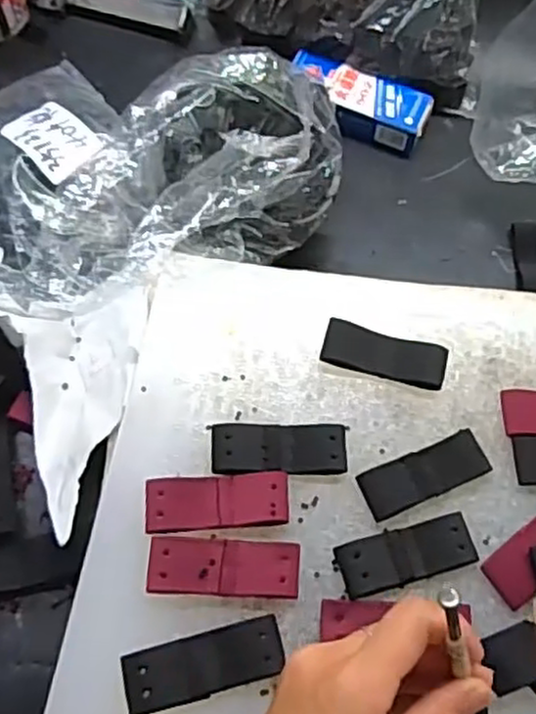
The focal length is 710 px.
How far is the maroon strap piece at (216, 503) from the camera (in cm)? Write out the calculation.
Edges: (144, 507), (288, 498)
Physical size ≈ 6.8 cm
Size in the image = sqrt((288 - 144)^2 + (507 - 498)^2) = 144 px
Distance from the camera = focal length * physical size / size in the image = 710 * 6.8 / 144 = 33.5 cm
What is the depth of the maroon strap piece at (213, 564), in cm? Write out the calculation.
Edges: (147, 564), (298, 571)
Physical size ≈ 7.0 cm
Size in the image = sqrt((298 - 147)^2 + (571 - 564)^2) = 151 px
Distance from the camera = focal length * physical size / size in the image = 710 * 7.0 / 151 = 32.9 cm
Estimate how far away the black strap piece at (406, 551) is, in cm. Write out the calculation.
Edges: (341, 576), (470, 534)
Physical size ≈ 6.4 cm
Size in the image = sqrt((470 - 341)^2 + (576 - 534)^2) = 136 px
Distance from the camera = focal length * physical size / size in the image = 710 * 6.4 / 136 = 33.4 cm
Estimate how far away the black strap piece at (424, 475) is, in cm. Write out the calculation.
Edges: (365, 501), (481, 448)
Physical size ≈ 6.4 cm
Size in the image = sqrt((481 - 365)^2 + (501 - 448)^2) = 128 px
Distance from the camera = focal length * physical size / size in the image = 710 * 6.4 / 128 = 35.5 cm
